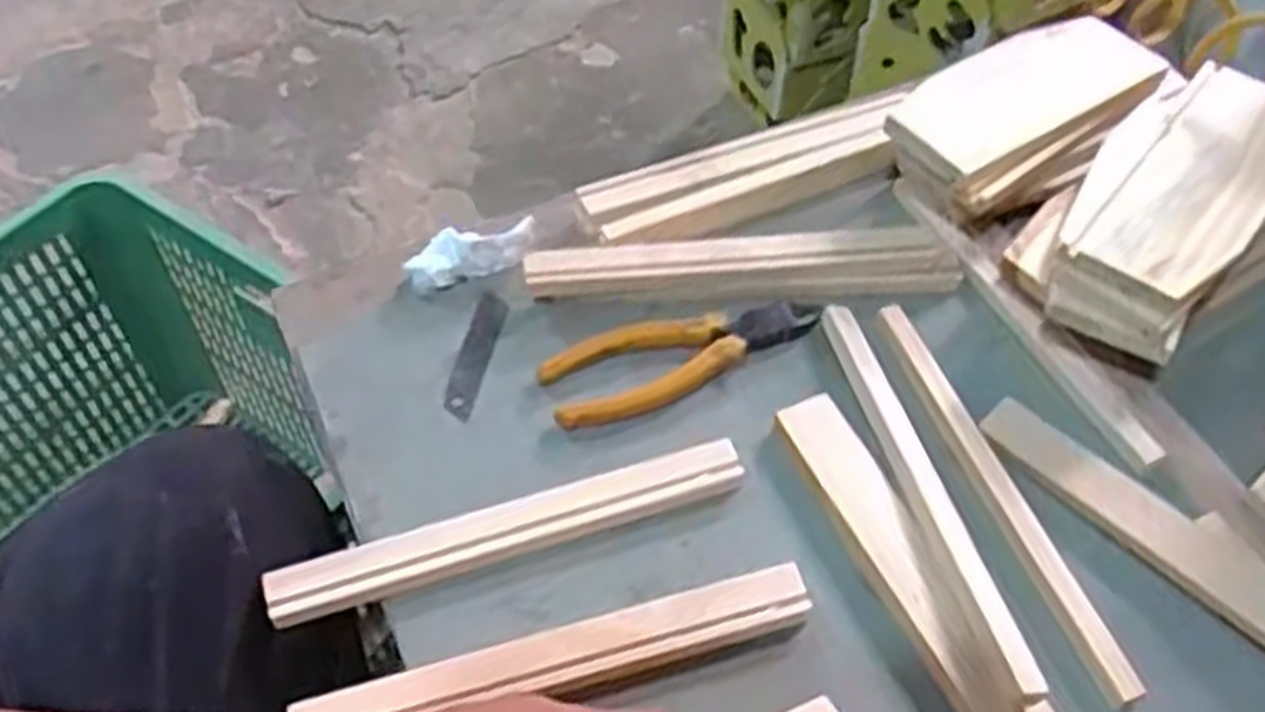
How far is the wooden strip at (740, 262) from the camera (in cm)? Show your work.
Edges: (524, 276), (955, 257)
Physical size parallel to the image plane ≈ 23.7 cm
Apparent size = √((955 - 524)² + (276 - 257)²) = 431 px
Focal length ≈ 1090 px
Distance = focal length · physical size / apparent size = 1090 · 23.7 / 431 = 59.9 cm
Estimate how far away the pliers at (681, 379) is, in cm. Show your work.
Edges: (553, 412), (819, 317)
Physical size parallel to the image plane ≈ 14.9 cm
Apparent size = √((819 - 553)² + (412 - 317)²) = 282 px
Distance = focal length · physical size / apparent size = 1090 · 14.9 / 282 = 57.6 cm
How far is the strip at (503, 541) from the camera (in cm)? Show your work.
Edges: (268, 602), (740, 457)
Physical size parallel to the image plane ≈ 23.3 cm
Apparent size = √((740 - 268)² + (602 - 457)²) = 494 px
Distance = focal length · physical size / apparent size = 1090 · 23.3 / 494 = 51.4 cm
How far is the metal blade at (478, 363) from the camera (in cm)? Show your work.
Edges: (497, 295), (453, 415)
Physical size parallel to the image plane ≈ 6.9 cm
Apparent size = √((497 - 453)² + (415 - 295)²) = 128 px
Distance = focal length · physical size / apparent size = 1090 · 6.9 / 128 = 58.8 cm
